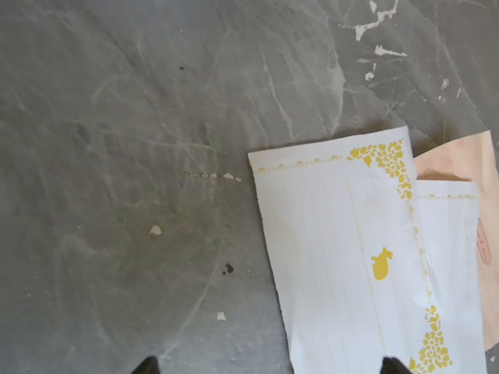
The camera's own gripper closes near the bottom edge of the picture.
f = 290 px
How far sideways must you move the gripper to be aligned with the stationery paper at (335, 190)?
3.9 cm right

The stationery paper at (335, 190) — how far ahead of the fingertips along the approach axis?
about 9.1 cm

